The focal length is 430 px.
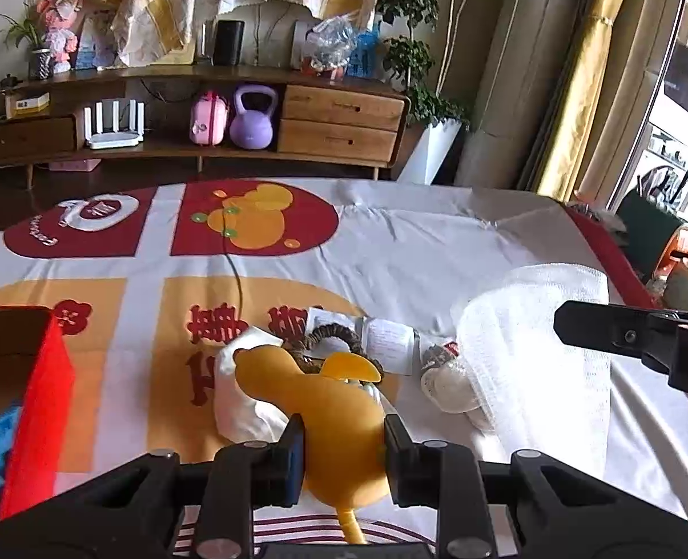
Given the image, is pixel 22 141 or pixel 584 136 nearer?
pixel 22 141

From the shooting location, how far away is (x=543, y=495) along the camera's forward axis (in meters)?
0.07

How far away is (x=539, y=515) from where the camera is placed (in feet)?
0.21

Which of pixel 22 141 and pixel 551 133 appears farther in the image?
pixel 551 133

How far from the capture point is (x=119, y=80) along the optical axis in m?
1.47

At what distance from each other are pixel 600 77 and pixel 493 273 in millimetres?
1562

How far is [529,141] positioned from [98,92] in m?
1.91

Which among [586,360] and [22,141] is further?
[22,141]

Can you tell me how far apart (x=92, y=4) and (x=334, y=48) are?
3.587 feet

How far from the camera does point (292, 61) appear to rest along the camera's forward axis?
69.84 inches

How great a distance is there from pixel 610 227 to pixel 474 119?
141.0cm

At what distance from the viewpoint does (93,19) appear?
1.37 metres

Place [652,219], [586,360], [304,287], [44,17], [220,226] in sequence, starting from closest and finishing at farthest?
[586,360] < [304,287] < [220,226] < [652,219] < [44,17]

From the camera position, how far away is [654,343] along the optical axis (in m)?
0.12

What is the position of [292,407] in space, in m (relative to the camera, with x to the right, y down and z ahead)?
(-0.018, 0.045, 0.145)

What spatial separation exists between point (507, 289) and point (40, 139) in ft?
6.10

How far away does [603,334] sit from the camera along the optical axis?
14.1cm

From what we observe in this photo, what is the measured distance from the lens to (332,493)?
0.399 ft

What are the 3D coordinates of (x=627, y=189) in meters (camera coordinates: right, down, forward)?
(1.334, -0.462, 1.678)

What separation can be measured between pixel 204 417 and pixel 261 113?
1.55 m

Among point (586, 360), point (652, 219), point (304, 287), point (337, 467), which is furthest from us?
point (652, 219)

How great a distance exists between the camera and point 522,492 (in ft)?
0.26

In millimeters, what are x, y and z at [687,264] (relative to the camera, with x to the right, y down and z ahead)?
(631, -46, 600)
